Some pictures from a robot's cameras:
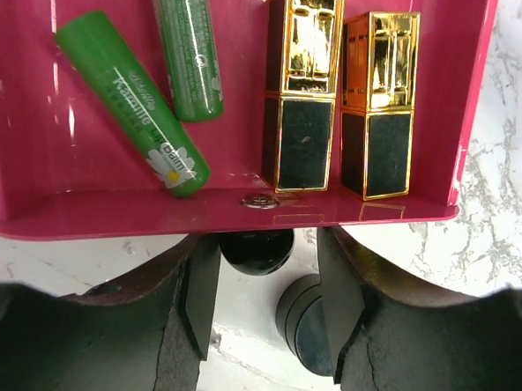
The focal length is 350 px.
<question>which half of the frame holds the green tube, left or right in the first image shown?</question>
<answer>left</answer>
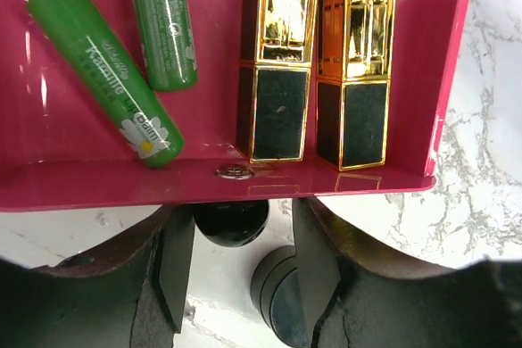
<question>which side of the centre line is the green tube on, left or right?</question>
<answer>left</answer>
